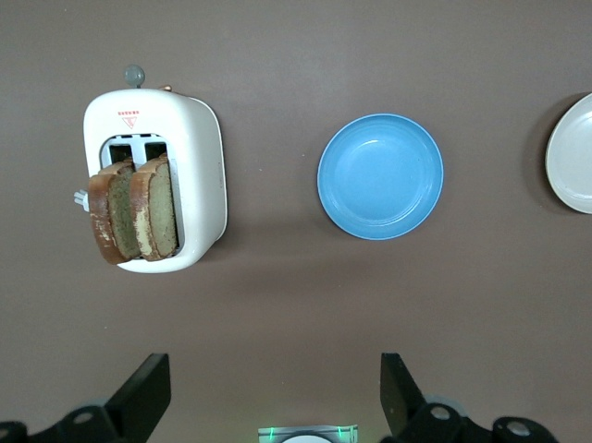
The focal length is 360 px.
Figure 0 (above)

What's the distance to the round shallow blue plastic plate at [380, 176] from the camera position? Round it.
0.58 m

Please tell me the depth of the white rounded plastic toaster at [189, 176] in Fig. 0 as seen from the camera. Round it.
0.42 m

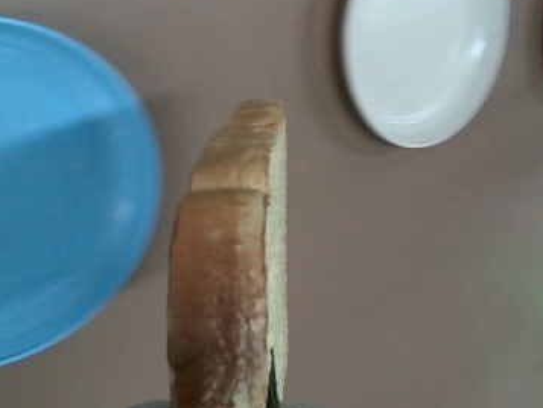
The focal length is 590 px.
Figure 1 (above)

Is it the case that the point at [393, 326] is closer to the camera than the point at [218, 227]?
No

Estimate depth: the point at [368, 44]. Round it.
0.47 m

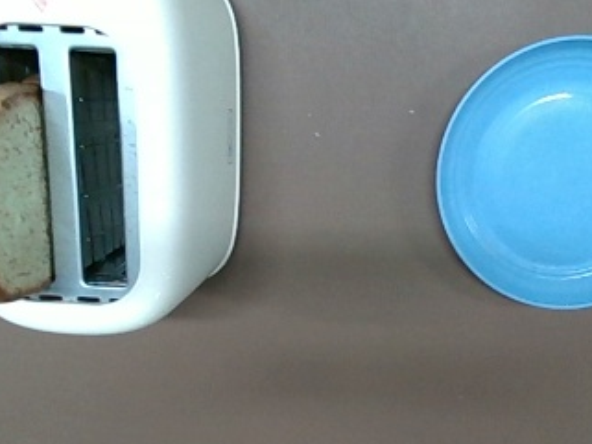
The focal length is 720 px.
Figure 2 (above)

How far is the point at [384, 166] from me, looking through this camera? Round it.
0.54 m

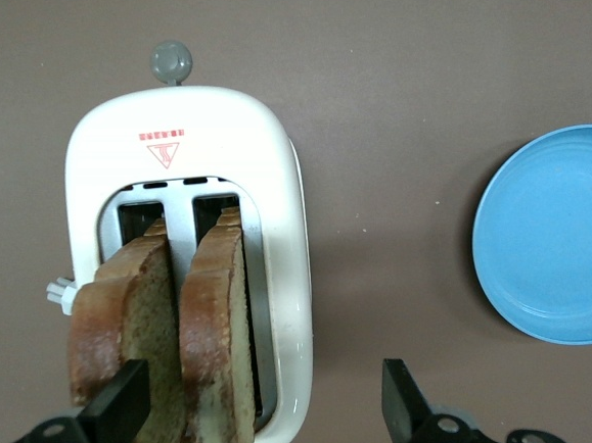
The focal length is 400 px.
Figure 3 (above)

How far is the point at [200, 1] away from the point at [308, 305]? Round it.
0.29 m

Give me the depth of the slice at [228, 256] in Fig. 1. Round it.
0.11 m

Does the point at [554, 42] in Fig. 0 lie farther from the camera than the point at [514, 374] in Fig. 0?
No

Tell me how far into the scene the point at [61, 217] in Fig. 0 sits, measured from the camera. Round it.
0.59 m

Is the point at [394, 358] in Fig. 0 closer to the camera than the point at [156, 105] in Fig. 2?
Yes

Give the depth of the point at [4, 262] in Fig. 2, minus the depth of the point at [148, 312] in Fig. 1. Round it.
-0.07 m

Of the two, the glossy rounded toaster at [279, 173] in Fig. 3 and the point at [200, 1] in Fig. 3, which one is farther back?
The point at [200, 1] in Fig. 3

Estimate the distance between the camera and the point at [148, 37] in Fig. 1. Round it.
0.37 m

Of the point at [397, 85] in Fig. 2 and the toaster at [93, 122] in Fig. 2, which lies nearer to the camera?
The toaster at [93, 122] in Fig. 2

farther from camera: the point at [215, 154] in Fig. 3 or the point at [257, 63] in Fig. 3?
The point at [257, 63] in Fig. 3

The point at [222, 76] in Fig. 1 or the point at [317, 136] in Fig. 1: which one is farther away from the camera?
The point at [317, 136] in Fig. 1

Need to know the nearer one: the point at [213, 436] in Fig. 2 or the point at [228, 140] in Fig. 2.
The point at [228, 140] in Fig. 2

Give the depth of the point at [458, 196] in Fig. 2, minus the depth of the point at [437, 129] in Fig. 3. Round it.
0.16 m

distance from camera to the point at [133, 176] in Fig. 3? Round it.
0.21 m

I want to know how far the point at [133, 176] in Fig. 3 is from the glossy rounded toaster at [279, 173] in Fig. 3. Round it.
0.08 m

